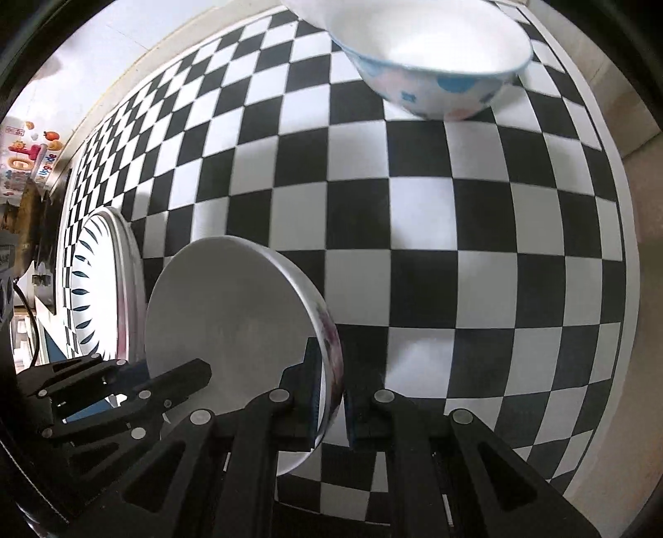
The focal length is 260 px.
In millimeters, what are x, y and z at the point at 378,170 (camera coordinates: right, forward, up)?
(35, 179, 81)

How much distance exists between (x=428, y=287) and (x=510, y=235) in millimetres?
77

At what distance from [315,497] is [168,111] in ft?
1.58

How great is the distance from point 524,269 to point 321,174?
6.82 inches

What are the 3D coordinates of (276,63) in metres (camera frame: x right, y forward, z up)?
(-0.062, 0.203, 0.238)

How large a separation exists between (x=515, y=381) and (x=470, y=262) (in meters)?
0.10

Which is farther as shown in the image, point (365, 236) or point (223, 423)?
point (365, 236)

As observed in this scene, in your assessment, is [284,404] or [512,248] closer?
[284,404]

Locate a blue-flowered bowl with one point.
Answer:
[430,62]

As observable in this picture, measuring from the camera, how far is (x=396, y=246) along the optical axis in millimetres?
176

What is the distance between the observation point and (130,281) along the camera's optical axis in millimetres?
189

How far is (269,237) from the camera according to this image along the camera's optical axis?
19.9 cm

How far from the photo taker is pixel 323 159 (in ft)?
0.62

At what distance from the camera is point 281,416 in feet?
0.22

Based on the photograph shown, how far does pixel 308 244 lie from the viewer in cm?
19.1

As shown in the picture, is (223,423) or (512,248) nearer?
(223,423)

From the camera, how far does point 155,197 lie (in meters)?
0.23

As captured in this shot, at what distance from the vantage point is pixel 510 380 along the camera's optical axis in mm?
146
